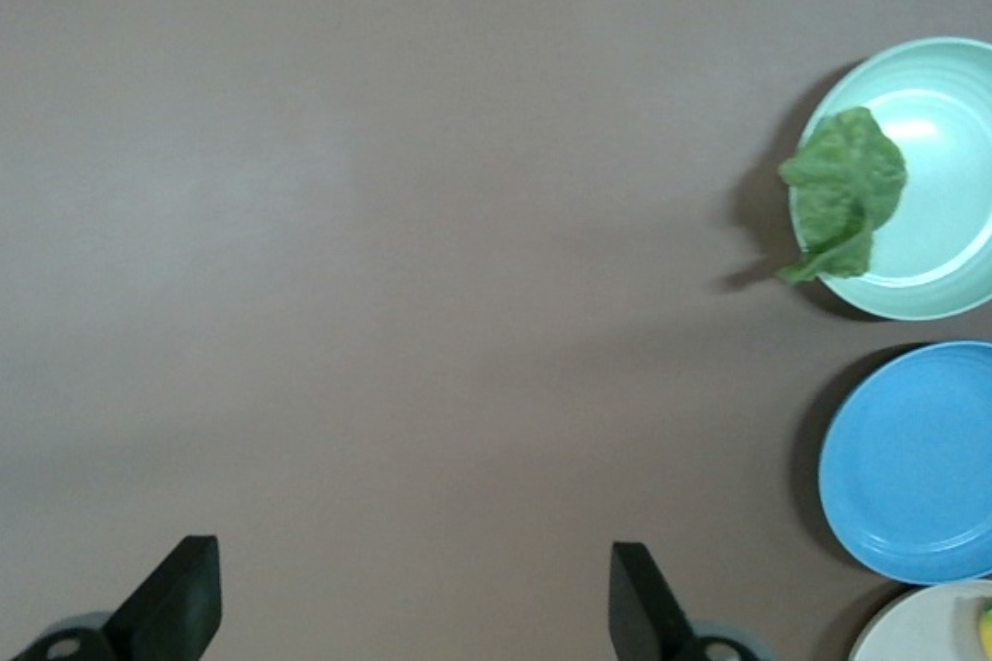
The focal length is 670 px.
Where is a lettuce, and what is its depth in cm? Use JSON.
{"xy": [847, 177], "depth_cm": 46.3}
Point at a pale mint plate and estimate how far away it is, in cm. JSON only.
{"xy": [929, 91], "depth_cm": 47.8}
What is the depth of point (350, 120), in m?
0.488
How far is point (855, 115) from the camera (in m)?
0.459
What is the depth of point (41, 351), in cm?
51.8
